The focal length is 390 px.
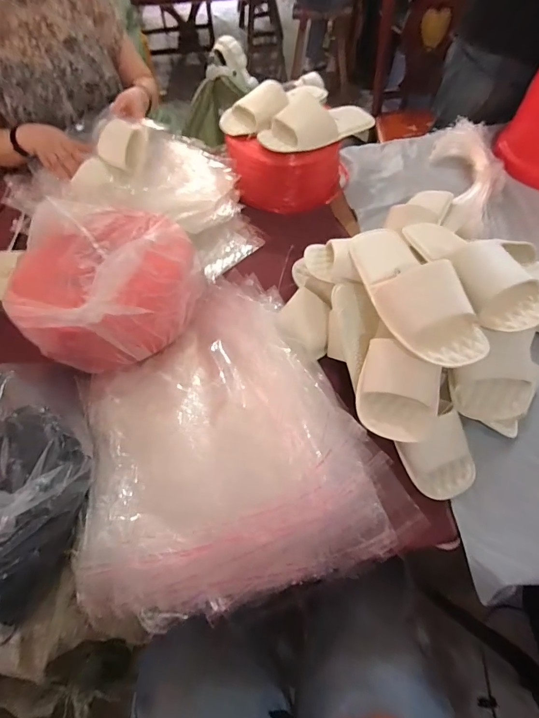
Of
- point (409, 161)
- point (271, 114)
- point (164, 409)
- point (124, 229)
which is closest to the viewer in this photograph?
point (164, 409)

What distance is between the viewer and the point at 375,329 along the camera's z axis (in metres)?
0.620

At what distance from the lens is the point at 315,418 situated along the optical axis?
51.3cm

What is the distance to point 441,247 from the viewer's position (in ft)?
2.031

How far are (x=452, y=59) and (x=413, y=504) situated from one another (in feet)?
3.416

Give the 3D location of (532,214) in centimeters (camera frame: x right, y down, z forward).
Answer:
(53.4, -29.2, 78.1)

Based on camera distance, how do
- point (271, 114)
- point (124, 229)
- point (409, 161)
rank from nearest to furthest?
1. point (124, 229)
2. point (271, 114)
3. point (409, 161)

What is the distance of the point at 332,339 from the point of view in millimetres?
625

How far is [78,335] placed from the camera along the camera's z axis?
1.866 feet

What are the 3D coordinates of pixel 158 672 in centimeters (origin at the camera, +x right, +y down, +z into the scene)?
(-15.1, 42.7, 52.4)

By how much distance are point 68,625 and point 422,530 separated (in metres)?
0.453

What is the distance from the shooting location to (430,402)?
52.7cm

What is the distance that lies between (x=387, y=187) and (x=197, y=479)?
0.743 metres

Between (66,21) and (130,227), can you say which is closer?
(130,227)

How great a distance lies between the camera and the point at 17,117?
0.893 meters

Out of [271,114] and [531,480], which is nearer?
[531,480]

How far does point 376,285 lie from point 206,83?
1074mm

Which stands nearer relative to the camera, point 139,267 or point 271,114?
point 139,267

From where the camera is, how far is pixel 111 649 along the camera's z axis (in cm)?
69.9

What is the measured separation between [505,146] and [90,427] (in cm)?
104.3

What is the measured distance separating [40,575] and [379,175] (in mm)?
964

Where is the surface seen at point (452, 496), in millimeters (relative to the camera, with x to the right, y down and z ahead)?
(252, 190, 531)

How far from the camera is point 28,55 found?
83.2cm
